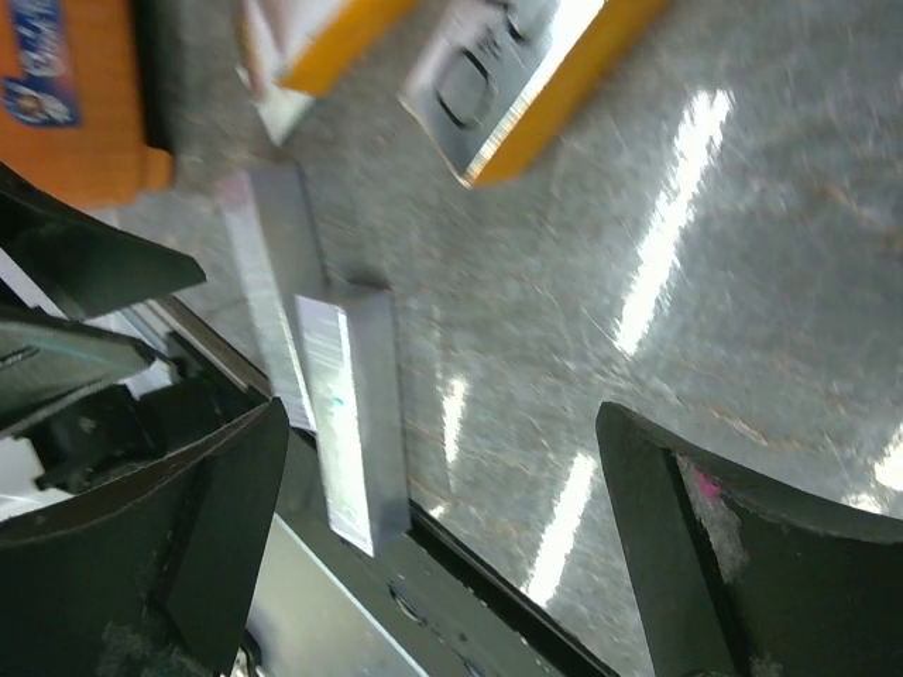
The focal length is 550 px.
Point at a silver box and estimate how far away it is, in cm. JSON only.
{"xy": [349, 330], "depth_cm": 30.3}
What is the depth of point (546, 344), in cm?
25.9
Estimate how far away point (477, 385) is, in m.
0.298
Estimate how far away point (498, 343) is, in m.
0.279
